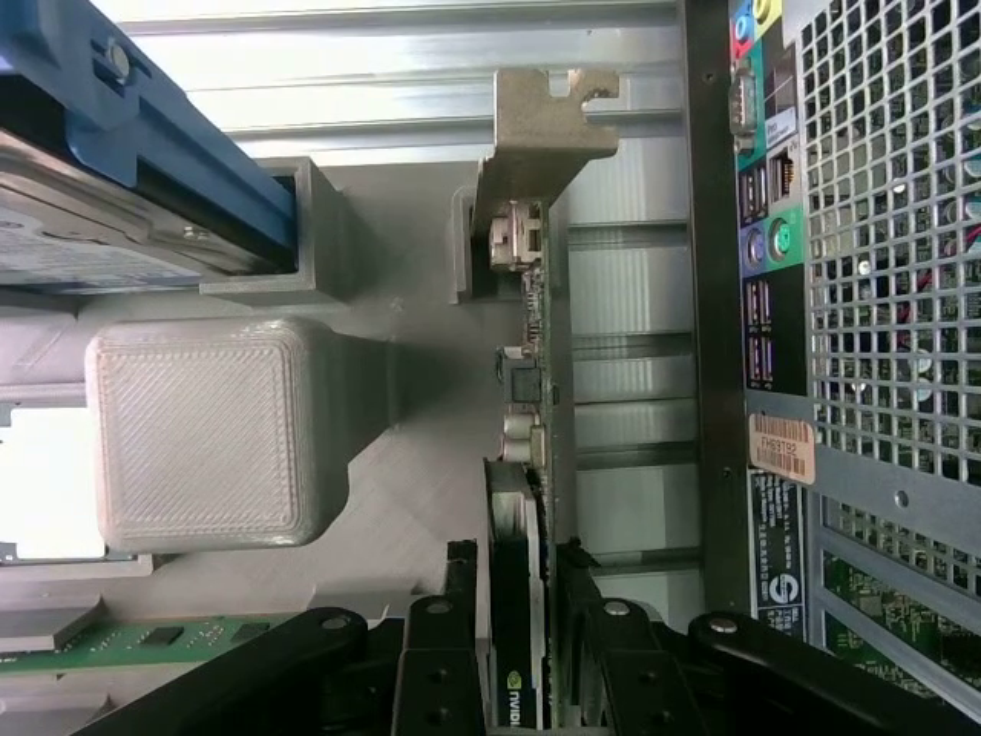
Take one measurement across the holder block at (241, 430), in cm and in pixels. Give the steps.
Real size ~ 2.7 cm
Endpoints: (236, 319), (247, 547)
Apparent size = sqrt((247 - 236)**2 + (547 - 319)**2) = 228 px
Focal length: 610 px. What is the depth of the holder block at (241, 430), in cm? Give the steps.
Depth = focal length * real size / apparent size = 610 * 2.7 / 228 = 7.2 cm
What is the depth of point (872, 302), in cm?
13.8
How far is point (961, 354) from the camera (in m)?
0.11
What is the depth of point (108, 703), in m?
0.21
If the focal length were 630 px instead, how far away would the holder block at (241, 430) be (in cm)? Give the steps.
Depth = focal length * real size / apparent size = 630 * 2.7 / 228 = 7.5 cm
